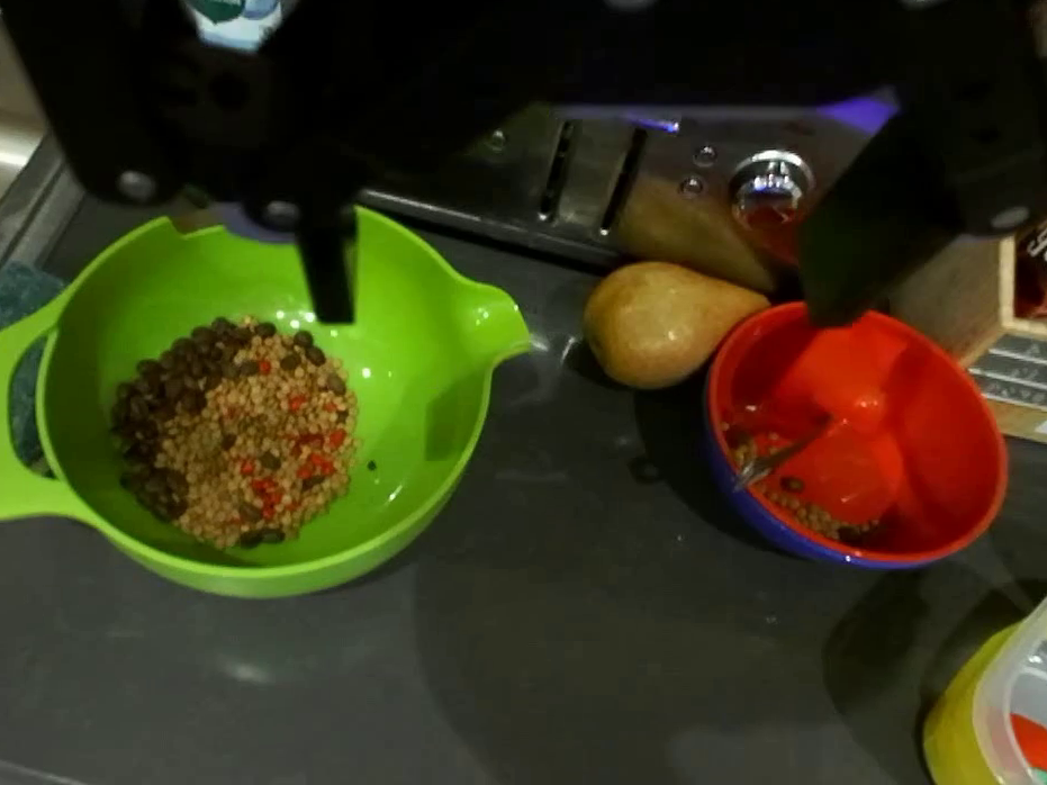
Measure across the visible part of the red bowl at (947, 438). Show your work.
Actual span ≈ 13.2 cm
Edge pixels: (704, 418), (1006, 457)
Apparent span = √((1006 − 704)² + (457 − 418)²) = 305 px
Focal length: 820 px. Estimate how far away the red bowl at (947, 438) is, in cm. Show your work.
Depth = focal length × actual span ÷ apparent span = 820 × 13.2 ÷ 305 = 35.5 cm
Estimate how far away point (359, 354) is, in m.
0.405
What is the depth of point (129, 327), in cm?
37.6
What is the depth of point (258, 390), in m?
0.386
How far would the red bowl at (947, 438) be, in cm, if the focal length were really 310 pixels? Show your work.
Depth = focal length × actual span ÷ apparent span = 310 × 13.2 ÷ 305 = 13.4 cm
